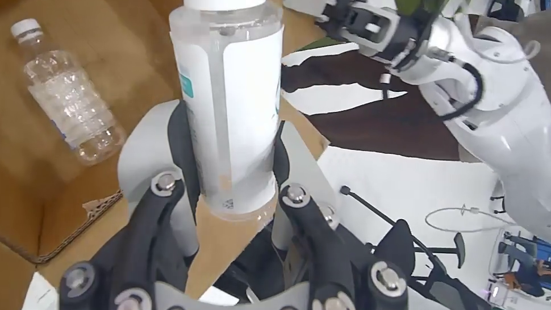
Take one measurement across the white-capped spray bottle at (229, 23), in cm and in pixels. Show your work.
Real span: about 3.7 cm
Edge pixels: (170, 23), (281, 23)
Span in pixels = 281 - 170 = 111 px
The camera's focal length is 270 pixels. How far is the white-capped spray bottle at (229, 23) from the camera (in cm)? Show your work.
Distance from the camera = focal length * real span / span in pixels = 270 * 3.7 / 111 = 9.0 cm
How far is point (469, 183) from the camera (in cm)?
283.5
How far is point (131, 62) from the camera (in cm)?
39.9
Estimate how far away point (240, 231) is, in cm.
27.9
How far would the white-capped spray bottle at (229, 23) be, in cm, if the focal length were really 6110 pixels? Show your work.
Distance from the camera = focal length * real span / span in pixels = 6110 * 3.7 / 111 = 203.7 cm
